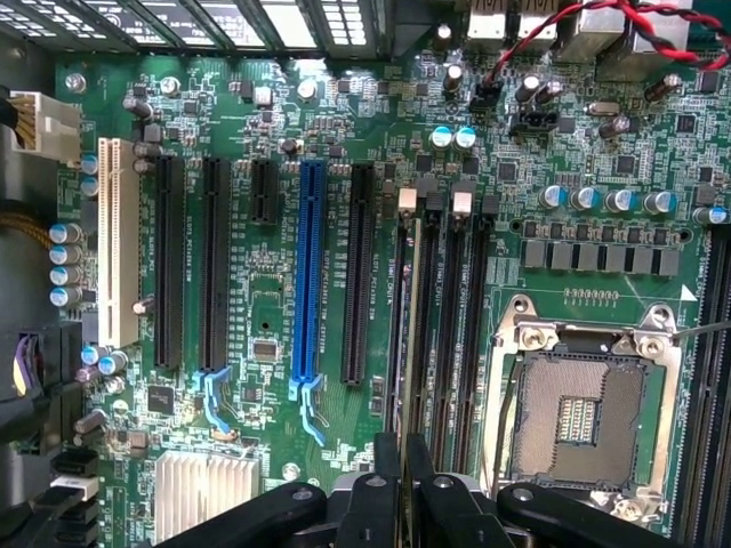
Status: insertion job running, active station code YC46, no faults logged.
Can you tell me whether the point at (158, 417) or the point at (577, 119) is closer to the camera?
The point at (577, 119)
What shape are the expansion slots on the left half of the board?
They are long, narrow rectangles.
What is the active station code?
The active station code is YC46.
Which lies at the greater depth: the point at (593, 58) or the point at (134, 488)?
The point at (134, 488)
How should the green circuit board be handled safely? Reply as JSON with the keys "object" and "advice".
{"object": "green circuit board", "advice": "Disconnect the power, guard against static, and avoid pressing on the small components."}
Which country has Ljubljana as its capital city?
Ljubljana is the capital of Slovenia.
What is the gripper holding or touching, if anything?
The gripper has a thin, upright strip between its fingers that looks like a memory module.
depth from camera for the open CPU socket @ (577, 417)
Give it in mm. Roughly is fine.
188 mm
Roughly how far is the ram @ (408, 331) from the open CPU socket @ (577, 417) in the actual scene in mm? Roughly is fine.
80 mm
